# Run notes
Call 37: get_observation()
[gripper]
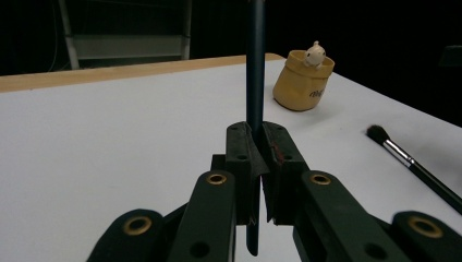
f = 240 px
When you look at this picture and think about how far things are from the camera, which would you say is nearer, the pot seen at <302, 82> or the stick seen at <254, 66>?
the stick
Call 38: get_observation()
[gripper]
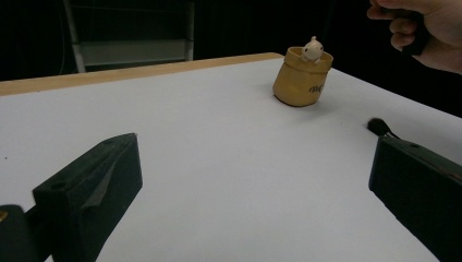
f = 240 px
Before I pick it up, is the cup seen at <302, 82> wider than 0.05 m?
yes
